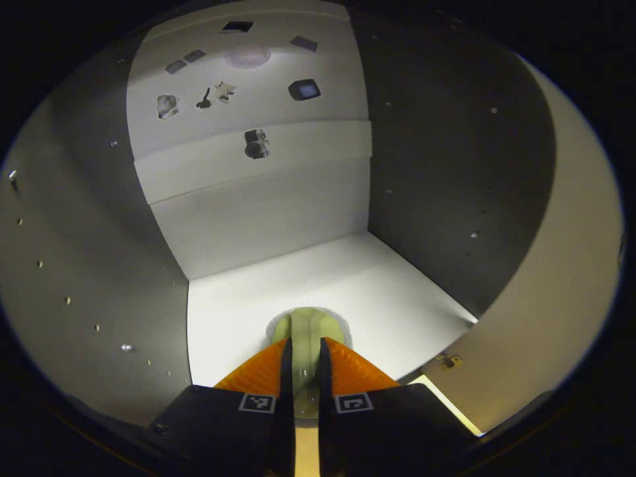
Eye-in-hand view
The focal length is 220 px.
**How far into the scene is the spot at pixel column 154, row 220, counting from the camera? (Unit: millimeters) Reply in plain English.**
234 millimetres or so.

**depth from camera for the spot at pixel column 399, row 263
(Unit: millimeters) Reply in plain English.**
Estimated at 330 millimetres.

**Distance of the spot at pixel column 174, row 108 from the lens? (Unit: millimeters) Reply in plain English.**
It's roughly 185 millimetres from the lens.

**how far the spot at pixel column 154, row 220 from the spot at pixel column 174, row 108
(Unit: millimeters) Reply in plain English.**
Just about 188 millimetres.

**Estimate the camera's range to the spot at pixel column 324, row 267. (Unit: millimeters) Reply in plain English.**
Around 338 millimetres.

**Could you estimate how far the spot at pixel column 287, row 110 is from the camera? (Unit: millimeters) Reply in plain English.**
The depth is 254 millimetres.

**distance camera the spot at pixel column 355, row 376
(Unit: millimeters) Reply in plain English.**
Approximately 84 millimetres.

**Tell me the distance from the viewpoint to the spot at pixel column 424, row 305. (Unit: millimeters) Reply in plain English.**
248 millimetres from the camera.

